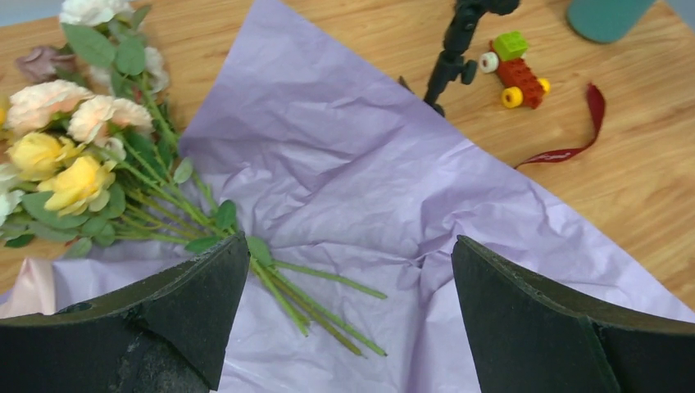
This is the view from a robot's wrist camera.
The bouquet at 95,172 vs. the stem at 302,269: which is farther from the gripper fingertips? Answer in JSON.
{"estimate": "bouquet"}

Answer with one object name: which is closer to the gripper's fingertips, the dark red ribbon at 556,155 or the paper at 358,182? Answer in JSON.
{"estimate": "paper"}

